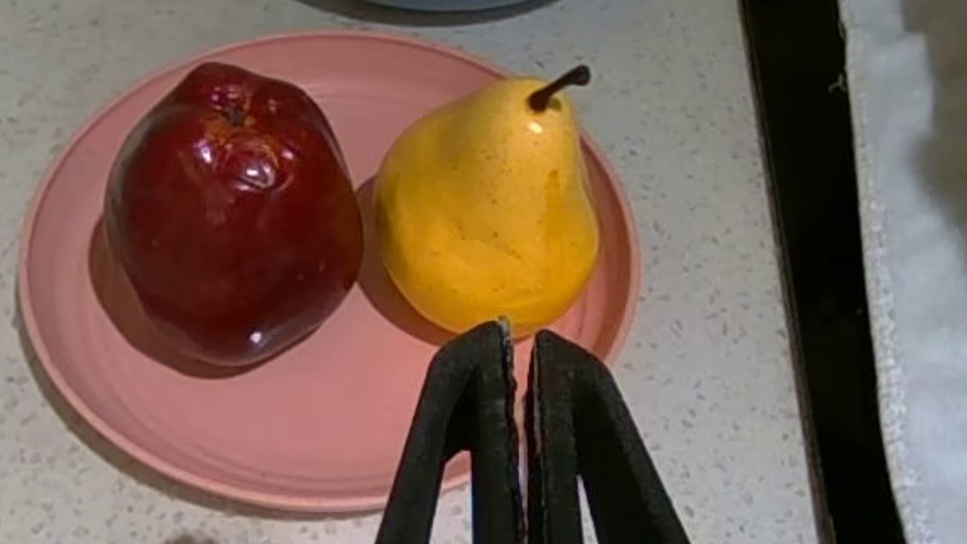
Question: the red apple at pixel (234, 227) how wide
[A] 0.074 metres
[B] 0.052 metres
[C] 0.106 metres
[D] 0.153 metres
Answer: A

